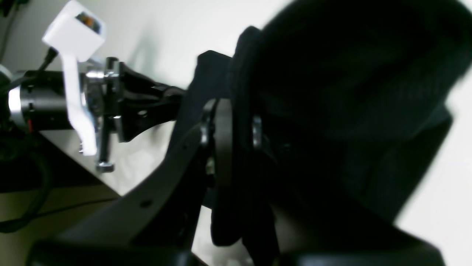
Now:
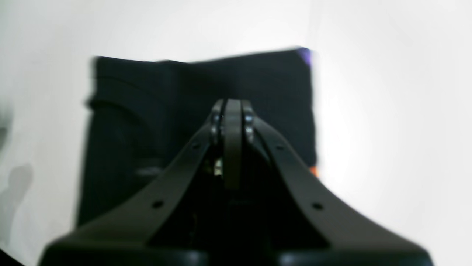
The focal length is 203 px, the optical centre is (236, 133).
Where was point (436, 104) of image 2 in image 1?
out of view
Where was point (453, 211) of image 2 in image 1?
out of view
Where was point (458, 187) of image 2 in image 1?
out of view
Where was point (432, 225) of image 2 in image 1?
out of view
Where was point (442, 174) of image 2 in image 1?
out of view
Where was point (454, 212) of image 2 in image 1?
out of view
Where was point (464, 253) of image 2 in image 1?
out of view
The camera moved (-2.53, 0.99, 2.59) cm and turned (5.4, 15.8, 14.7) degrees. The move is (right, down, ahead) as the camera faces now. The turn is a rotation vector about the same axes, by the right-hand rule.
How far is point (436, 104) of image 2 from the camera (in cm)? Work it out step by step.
Match in image 1: out of view, so can't triangulate
Estimated depth ≈ 19.8 cm
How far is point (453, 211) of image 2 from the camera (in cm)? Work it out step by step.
Match in image 1: out of view, so can't triangulate
Estimated depth ≈ 19.1 cm
